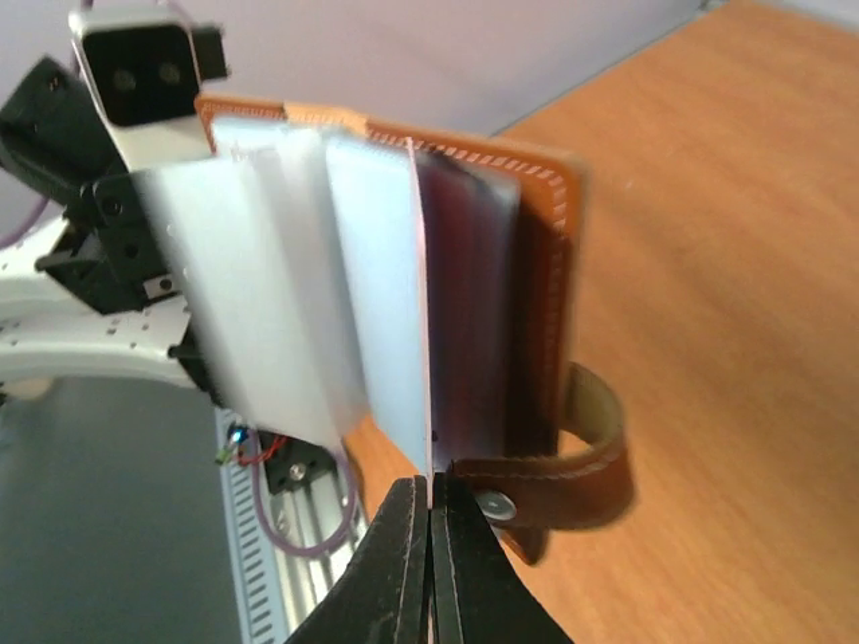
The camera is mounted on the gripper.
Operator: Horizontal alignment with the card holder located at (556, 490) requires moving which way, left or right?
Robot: Looks like right.
